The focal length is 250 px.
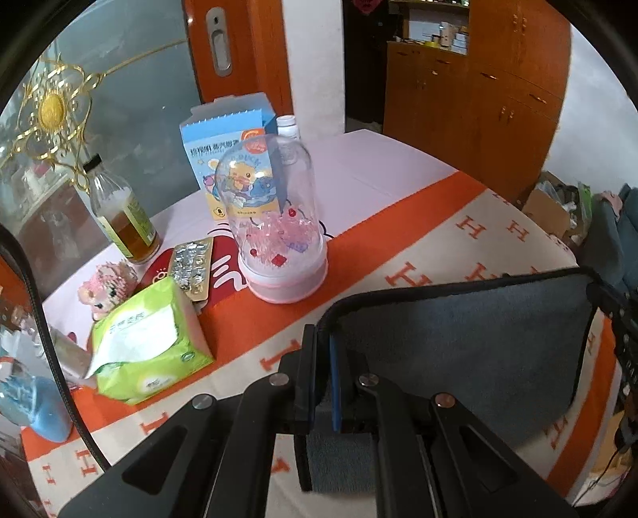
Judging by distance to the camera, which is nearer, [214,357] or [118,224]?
[214,357]

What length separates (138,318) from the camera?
200mm

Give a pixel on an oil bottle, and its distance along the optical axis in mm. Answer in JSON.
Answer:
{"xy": [123, 215], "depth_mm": 273}

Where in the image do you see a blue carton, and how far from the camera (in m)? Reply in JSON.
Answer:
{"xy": [227, 155], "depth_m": 0.182}

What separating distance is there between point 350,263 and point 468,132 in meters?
1.761

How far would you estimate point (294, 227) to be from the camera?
23.4cm

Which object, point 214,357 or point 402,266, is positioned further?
point 402,266

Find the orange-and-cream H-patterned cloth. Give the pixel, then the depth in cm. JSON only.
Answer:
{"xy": [438, 255], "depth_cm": 31.7}

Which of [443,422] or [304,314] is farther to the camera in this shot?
[304,314]

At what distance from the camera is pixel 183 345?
0.193 meters

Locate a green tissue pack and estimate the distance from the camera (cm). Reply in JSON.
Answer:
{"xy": [147, 342], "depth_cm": 18.5}

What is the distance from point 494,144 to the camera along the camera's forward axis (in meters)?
1.206

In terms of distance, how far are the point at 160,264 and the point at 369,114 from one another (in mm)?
2905

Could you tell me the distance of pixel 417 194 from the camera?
0.407 meters

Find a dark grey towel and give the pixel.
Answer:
(458,342)

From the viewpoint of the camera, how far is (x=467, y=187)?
16.64 inches

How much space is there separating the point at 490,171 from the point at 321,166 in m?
1.606

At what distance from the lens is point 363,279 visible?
0.982 feet

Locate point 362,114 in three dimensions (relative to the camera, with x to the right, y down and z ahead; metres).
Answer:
(0.544, -1.875, 2.498)

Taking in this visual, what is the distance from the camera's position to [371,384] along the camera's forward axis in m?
0.072

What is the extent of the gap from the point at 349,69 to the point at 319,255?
117.66 inches

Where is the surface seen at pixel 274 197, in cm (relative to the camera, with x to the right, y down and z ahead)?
(-3.5, -6.0, 19.7)
